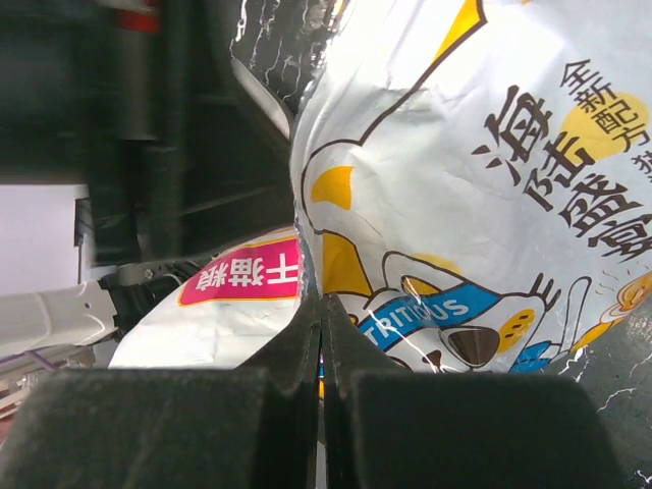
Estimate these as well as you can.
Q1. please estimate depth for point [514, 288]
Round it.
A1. 6 in

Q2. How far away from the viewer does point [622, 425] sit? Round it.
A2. 12 in

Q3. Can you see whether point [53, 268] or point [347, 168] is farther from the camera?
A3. point [53, 268]

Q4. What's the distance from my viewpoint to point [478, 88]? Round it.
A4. 5 in

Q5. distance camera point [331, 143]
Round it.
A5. 5 in

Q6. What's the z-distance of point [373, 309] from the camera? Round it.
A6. 6 in

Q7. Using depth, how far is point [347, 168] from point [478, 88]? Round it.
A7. 2 in

